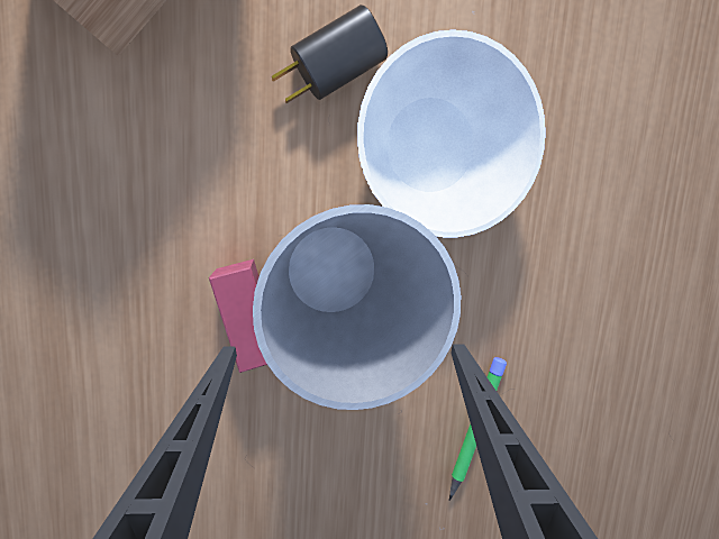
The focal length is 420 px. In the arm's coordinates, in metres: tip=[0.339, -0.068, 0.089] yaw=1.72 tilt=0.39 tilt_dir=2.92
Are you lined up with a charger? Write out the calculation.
Charger: at (337, 53)
Where the gripper would land: (319, 291)
Offset right in the picture: about 0.008 m
Offset up in the picture: about 0.128 m
Picture right, in the arm's axes = (cos(yaw), sin(yaw)) = (cos(1.72), sin(1.72)) = (-0.149, 0.989)
Picture up, in the arm's axes = (-sin(yaw), cos(yaw)) = (-0.989, -0.149)
Move = offset right * picture right + offset up * picture up = 0.008 * (-0.149, 0.989) + 0.128 * (-0.989, -0.149) = (-0.128, -0.011) m
Goal = tip + move = (0.339, -0.068) + (-0.128, -0.011) = (0.211, -0.079) m
Distance to move = sqrt((-0.128)^2 + (-0.011)^2) = 0.128 m
Lined up (within 0.02 m)? 0.128 >= 0.02, so no
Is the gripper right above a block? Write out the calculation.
Block: at (238, 310)
Where the gripper would land: (319, 291)
Offset right in the picture: about -0.045 m
Offset up in the picture: about -0.002 m
Picture right, in the arm's axes = (cos(yaw), sin(yaw)) = (cos(1.72), sin(1.72)) = (-0.149, 0.989)
Picture up, in the arm's axes = (-sin(yaw), cos(yaw)) = (-0.989, -0.149)
Move = offset right * picture right + offset up * picture up = -0.045 * (-0.149, 0.989) + (-0.002) * (-0.989, -0.149) = (0.009, -0.044) m
Goal = tip + move = (0.339, -0.068) + (0.009, -0.044) = (0.348, -0.112) m
Distance to move = sqrt(0.009^2 + (-0.044)^2) = 0.045 m
Lined up (within 0.02 m)? 0.045 >= 0.02, so no
